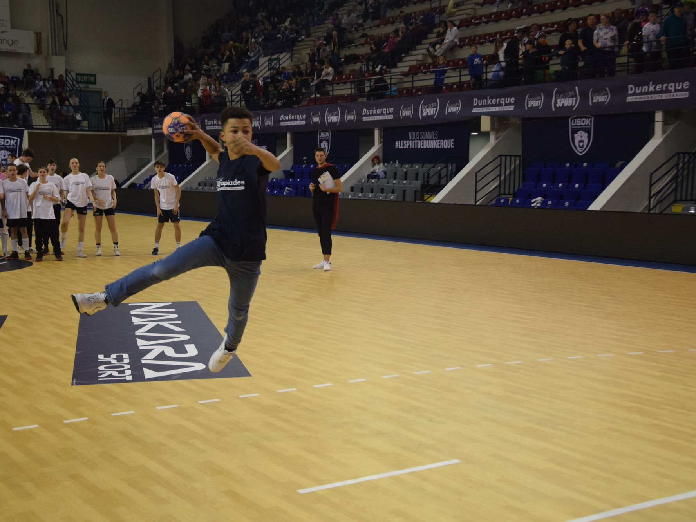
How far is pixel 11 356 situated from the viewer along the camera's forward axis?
6.66 meters

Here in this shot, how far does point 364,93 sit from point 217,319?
16616 mm

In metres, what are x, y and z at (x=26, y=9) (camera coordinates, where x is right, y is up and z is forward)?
(-15.23, 11.91, 34.29)

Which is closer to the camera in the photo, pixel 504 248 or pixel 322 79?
pixel 504 248

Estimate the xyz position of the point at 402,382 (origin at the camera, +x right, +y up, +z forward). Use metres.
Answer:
(0.45, -1.00, 5.93)

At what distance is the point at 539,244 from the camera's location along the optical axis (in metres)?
16.7

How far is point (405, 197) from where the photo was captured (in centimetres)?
2074

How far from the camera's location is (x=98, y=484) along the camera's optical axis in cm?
382

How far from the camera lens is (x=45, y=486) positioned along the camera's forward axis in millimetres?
3787

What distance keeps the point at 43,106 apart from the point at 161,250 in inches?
825

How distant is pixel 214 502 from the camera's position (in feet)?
11.9

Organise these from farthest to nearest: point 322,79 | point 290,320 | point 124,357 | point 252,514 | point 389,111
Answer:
point 322,79 → point 389,111 → point 290,320 → point 124,357 → point 252,514

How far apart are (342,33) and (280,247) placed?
15.4 meters

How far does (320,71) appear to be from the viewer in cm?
2666

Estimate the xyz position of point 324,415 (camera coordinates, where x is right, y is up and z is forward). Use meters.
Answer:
(-0.17, -1.09, 5.06)

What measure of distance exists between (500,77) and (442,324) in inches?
502

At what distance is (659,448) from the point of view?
4394mm

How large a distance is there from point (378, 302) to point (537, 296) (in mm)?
2397

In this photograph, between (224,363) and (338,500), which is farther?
(224,363)

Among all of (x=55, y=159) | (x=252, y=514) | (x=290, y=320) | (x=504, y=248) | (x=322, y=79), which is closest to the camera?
(x=252, y=514)

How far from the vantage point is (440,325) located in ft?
27.2

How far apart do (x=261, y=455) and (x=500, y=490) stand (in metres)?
1.41

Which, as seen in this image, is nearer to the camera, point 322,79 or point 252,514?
point 252,514
